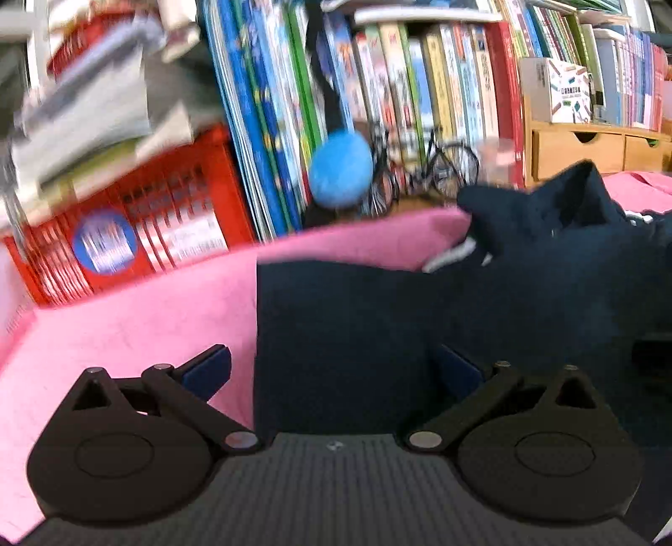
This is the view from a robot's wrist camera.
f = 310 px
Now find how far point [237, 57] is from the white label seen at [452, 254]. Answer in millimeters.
approximately 267 millimetres
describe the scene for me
A dark navy garment is lying on a pink cloth, with the black gripper fingers in the foreground. Behind it there's a row of upright books with a small model bicycle and a blue ball-like object in front. A red basket piled with papers is on the left, and a wooden unit with small drawers is on the right.
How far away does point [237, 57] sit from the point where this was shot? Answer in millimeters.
approximately 244 millimetres
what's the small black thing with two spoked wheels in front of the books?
It's a miniature bicycle model.
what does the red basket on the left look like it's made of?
It looks like plastic.
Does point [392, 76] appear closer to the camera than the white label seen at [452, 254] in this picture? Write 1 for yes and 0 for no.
0
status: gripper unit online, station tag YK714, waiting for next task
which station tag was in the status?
YK714
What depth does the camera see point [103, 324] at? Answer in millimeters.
approximately 254 millimetres
